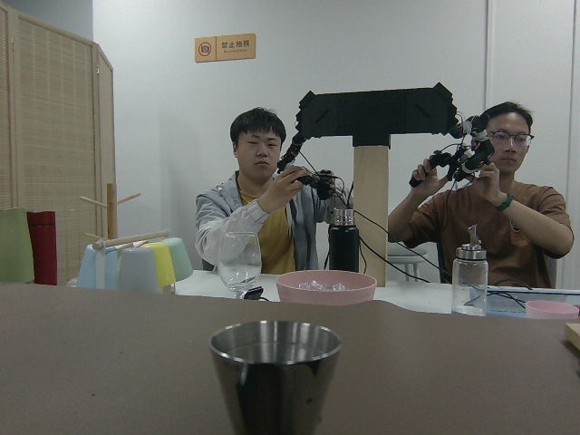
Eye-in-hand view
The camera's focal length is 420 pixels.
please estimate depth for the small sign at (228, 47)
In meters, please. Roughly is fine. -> 2.6 meters
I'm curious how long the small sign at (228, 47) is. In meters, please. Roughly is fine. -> 0.4 meters
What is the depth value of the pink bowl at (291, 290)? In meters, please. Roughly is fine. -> 0.8 meters
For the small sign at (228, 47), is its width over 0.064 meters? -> yep
